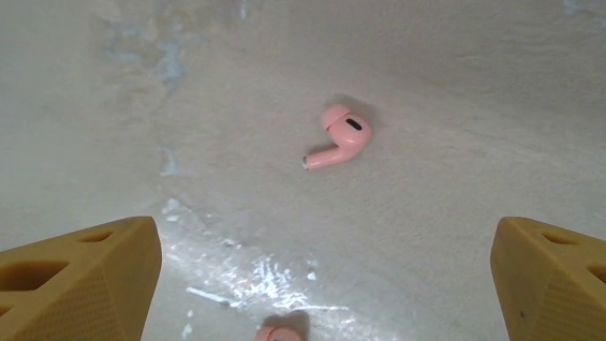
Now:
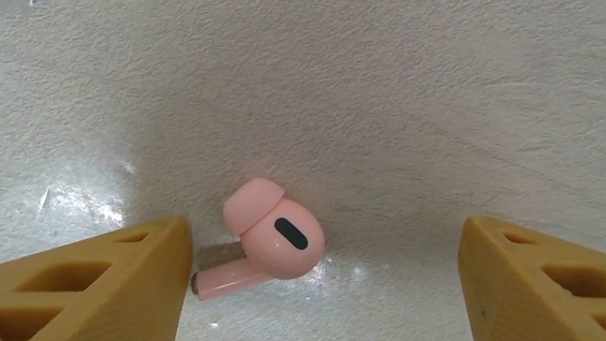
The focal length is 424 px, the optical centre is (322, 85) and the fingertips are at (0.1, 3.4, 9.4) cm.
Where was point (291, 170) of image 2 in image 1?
[355, 99]
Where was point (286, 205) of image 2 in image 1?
[351, 115]
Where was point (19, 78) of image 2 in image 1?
[229, 58]
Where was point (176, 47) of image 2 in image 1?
[300, 41]
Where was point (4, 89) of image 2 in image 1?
[222, 63]
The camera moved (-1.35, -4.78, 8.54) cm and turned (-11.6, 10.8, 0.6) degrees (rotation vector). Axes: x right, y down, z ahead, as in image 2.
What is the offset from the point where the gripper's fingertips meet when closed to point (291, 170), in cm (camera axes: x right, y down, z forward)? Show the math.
In image 1: (355, 99)
Lens distortion: small
Without the rotation = (355, 99) rotated by (11.6, -10.8, -0.6) degrees = (274, 12)
Disparity in y = 12 - 170 = -158 px
Pixels from centre = 12 - 85 = -73 px
Depth = (focal length × move down - pixels from centre × move ahead) / disparity = (424 × (-4.78) - (-73) × 8.54) / (-158) = (-2026.72 - (-623.42)) / (-158) = -1403.3 / (-158) = 8.9 cm
Right of the camera = (x - centre x) × depth / focal length = (291 - 322) × 8.9 / 424 = -0.7 cm
Down from the camera = (y - centre y) × depth / focal length = (170 - 85) × 8.9 / 424 = 1.8 cm
Offset = (right, down, depth) - fingertips = (-0.7, 1.8, 8.9) - (0.1, 3.4, 9.4) = (-0.8, -1.6, -0.5) cm
Would the fingertips close on that exact spot? maybe
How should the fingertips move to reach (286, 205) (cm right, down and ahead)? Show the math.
In image 1: (351, 115)
Lens distortion: small
Without the rotation = (351, 115) rotated by (11.6, -10.8, -0.6) degrees = (270, 29)
Disparity in y = 29 - 205 = -176 px
Pixels from centre = 29 - 85 = -56 px
Depth = (focal length × move down - pixels from centre × move ahead) / disparity = (424 × (-4.78) - (-56) × 8.54) / (-176) = (-2026.72 - (-478.24)) / (-176) = -1548.48 / (-176) = 8.8 cm
Right of the camera = (x - centre x) × depth / focal length = (286 - 322) × 8.8 / 424 = -0.7 cm
Down from the camera = (y - centre y) × depth / focal length = (205 - 85) × 8.8 / 424 = 2.5 cm
Offset = (right, down, depth) - fingertips = (-0.7, 2.5, 8.8) - (0.1, 3.4, 9.4) = (-0.8, -0.9, -0.6) cm
Would the fingertips close on that exact spot? maybe
